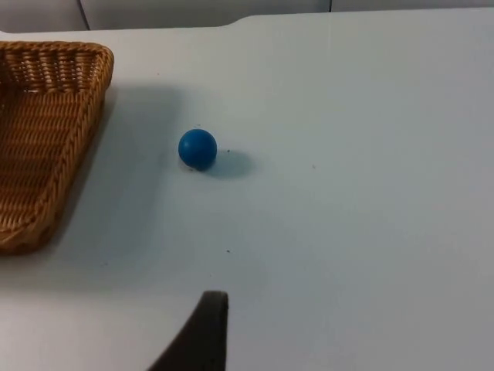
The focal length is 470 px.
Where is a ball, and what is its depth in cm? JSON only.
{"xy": [198, 149], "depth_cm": 50.0}
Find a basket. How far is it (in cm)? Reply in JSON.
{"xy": [46, 131], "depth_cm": 56.1}
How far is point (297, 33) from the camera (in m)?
0.712
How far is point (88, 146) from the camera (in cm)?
54.2
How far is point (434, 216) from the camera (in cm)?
47.1
